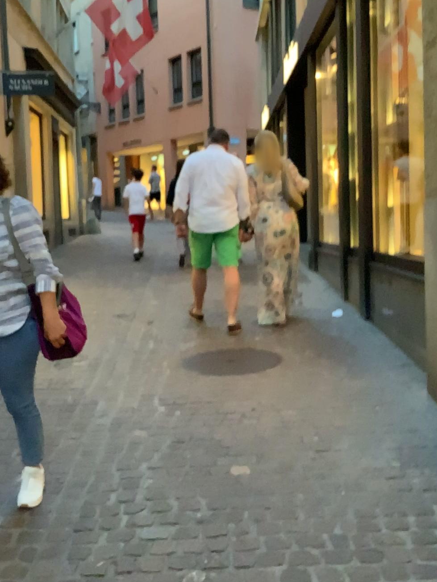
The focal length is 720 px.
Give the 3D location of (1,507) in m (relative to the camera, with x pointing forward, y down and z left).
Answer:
(3.02, 0.91, 0.92)

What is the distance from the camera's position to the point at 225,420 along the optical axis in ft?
13.2

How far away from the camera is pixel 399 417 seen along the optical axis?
13.0ft

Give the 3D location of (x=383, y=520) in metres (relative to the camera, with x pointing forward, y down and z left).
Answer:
(2.81, 0.87, -0.62)

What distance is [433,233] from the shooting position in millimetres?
3686

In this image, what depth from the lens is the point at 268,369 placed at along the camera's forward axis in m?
4.97

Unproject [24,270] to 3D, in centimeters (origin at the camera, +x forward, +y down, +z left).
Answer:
(281, -8, 77)

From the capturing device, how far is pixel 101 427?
3.95m

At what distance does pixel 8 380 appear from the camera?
2.96 metres

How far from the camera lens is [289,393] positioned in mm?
4446

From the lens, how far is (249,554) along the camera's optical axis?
2.60 metres

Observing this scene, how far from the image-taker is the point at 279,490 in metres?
3.11
